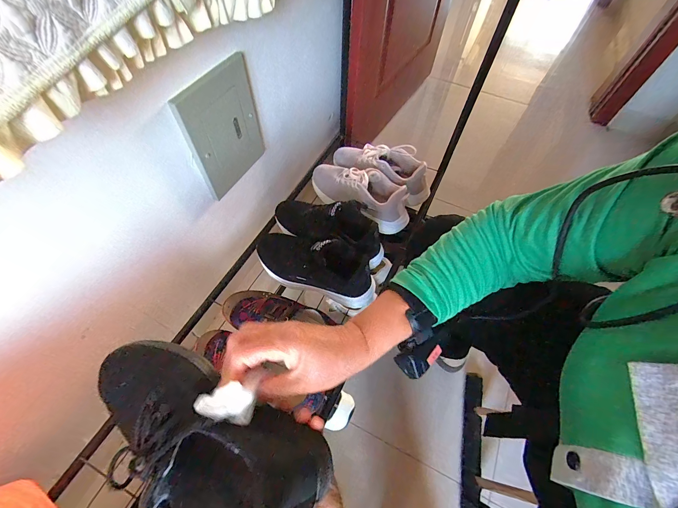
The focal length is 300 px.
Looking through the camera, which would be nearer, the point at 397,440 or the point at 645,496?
the point at 645,496

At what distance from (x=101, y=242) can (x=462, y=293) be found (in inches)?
22.36

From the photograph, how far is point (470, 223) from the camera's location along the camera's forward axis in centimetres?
35.5

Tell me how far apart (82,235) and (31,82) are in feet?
1.057

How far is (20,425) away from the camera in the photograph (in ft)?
1.512

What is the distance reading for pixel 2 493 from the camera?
359 mm

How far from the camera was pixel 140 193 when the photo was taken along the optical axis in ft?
1.733

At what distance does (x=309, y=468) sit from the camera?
0.264 metres

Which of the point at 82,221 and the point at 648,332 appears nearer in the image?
the point at 648,332

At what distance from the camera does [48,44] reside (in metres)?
0.239

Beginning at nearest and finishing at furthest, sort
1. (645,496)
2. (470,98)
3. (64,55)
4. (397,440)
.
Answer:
(645,496) < (64,55) < (470,98) < (397,440)

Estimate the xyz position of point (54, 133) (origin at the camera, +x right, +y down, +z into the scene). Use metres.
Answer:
(-0.242, -0.103, 0.256)

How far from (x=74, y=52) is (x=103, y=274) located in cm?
38.0

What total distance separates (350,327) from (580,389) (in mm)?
203

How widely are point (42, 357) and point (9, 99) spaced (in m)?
0.415

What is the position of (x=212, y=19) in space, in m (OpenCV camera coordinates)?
(-0.167, -0.309, 0.397)

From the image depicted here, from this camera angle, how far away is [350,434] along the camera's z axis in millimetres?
711

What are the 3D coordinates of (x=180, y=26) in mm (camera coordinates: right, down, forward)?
(-190, -274, 362)

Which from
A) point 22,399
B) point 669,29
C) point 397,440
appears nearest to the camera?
point 22,399

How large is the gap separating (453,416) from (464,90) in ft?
4.743

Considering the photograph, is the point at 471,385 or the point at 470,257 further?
the point at 471,385

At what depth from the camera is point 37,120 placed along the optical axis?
245mm

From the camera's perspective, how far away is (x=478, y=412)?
713 millimetres
